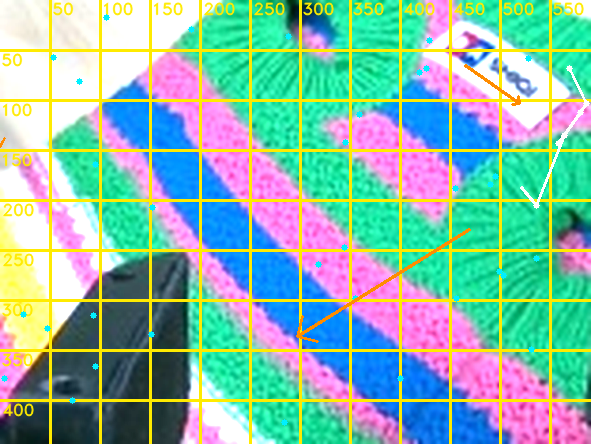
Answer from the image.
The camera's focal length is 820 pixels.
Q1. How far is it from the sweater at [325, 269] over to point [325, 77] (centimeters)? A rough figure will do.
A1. 6cm

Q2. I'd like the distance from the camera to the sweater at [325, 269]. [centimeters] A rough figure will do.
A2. 19cm

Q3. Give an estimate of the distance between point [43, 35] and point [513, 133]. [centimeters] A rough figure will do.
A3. 16cm

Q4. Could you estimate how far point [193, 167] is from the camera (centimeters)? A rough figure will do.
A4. 21cm

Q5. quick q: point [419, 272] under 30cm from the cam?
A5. Yes

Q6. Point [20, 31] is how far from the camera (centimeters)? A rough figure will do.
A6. 28cm

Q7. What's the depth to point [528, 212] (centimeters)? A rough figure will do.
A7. 18cm

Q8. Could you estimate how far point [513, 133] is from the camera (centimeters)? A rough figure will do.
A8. 19cm

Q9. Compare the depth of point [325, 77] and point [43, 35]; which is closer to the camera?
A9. Point [325, 77]

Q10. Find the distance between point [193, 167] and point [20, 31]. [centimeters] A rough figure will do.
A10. 11cm

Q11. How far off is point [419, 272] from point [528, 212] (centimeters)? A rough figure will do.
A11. 3cm

